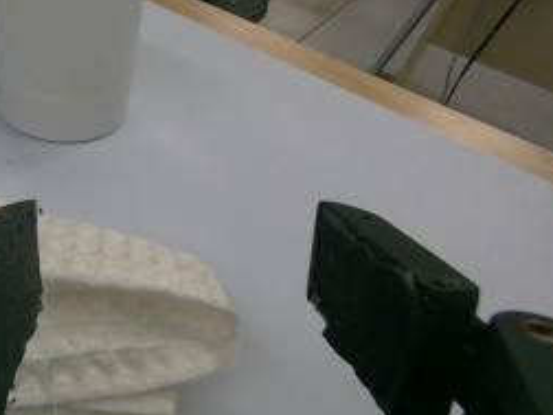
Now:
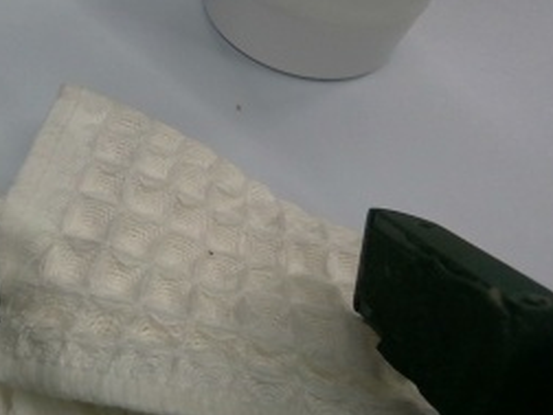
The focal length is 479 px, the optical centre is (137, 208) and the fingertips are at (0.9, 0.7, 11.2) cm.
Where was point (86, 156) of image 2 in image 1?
out of view
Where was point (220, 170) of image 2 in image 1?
out of view
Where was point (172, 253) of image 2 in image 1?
out of view
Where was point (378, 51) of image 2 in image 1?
[109, 120]
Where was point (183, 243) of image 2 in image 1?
out of view
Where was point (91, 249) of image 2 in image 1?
out of view
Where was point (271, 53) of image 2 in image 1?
[35, 128]
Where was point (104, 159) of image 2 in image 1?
out of view
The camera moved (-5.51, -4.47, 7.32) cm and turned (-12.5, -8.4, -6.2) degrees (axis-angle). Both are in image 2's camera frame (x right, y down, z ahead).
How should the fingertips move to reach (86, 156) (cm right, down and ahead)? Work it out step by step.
In image 1: out of view, so can't triangulate
Depth: about 12.4 cm
Right of the camera = (x - centre x) * depth / focal length = (86 - 137) * 12.4 / 479 = -1.3 cm
Down from the camera = (y - centre y) * depth / focal length = (156 - 208) * 12.4 / 479 = -1.3 cm
From the fingertips = (right, down, depth) - fingertips = (-1.3, -1.3, 12.4) - (0.9, 0.7, 11.2) = (-2.2, -2.0, 1.2) cm
Between the fingers? no
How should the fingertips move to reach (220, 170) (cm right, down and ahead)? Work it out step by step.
In image 1: out of view, so can't triangulate
Depth: about 13.3 cm
Right of the camera = (x - centre x) * depth / focal length = (220 - 137) * 13.3 / 479 = 2.3 cm
Down from the camera = (y - centre y) * depth / focal length = (170 - 208) * 13.3 / 479 = -1.1 cm
From the fingertips = (right, down, depth) - fingertips = (2.3, -1.1, 13.3) - (0.9, 0.7, 11.2) = (1.4, -1.8, 2.1) cm
Between the fingers? no
